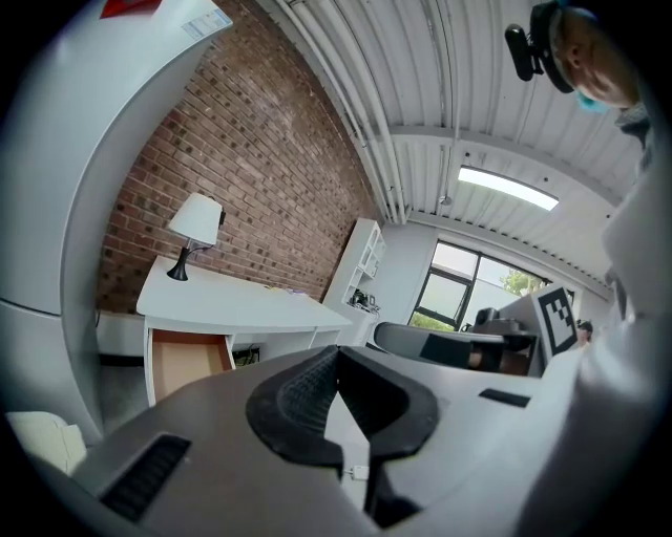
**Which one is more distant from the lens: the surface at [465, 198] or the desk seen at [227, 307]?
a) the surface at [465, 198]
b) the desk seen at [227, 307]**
a

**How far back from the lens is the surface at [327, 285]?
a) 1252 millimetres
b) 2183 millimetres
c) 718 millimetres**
b

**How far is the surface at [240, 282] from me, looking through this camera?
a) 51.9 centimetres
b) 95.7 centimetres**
b

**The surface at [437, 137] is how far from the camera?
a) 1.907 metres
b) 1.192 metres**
b

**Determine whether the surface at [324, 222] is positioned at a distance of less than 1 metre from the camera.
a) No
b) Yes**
a

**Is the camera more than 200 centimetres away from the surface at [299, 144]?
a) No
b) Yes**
a

